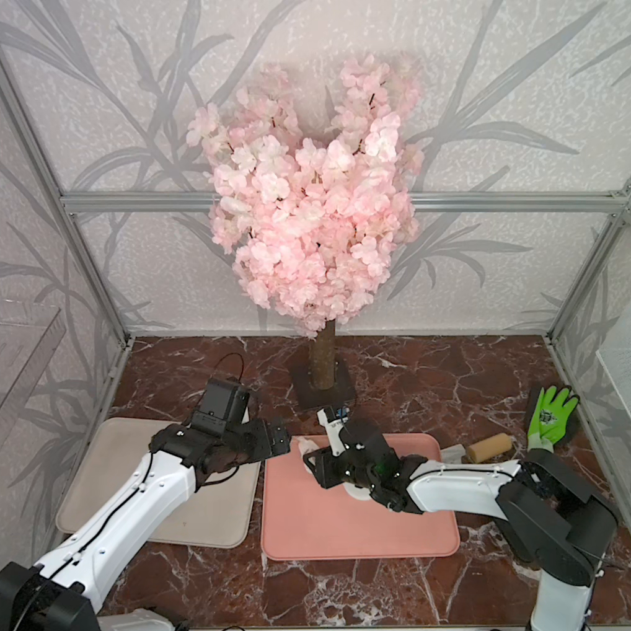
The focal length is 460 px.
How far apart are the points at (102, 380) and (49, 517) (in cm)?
37.0
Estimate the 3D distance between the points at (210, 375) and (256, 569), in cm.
49.2
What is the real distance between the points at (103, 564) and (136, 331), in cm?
92.3
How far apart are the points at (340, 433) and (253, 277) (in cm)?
28.6
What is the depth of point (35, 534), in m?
0.911
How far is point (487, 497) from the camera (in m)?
0.547
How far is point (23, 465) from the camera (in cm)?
88.3
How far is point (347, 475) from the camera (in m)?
0.796
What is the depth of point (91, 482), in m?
0.965
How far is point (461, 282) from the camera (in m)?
1.160
